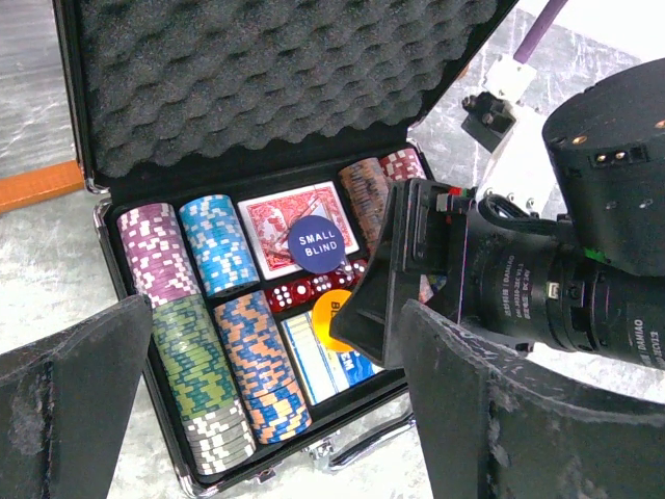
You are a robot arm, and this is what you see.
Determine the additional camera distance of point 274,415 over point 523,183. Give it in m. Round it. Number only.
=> 0.04
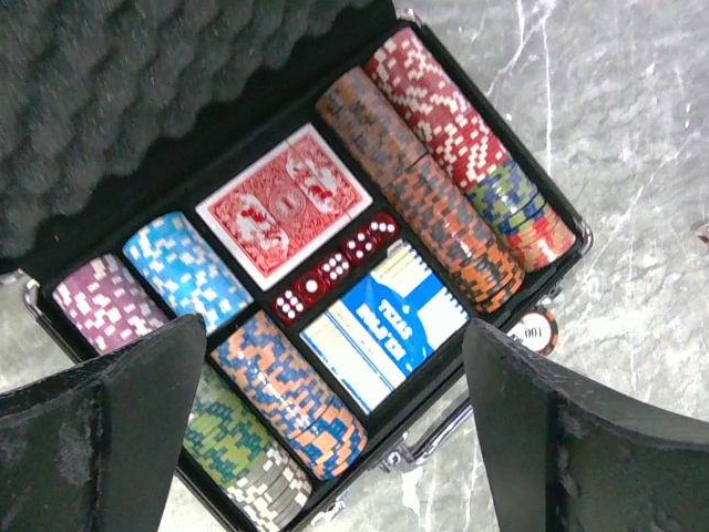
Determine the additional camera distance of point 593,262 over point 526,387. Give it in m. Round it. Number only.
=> 0.27
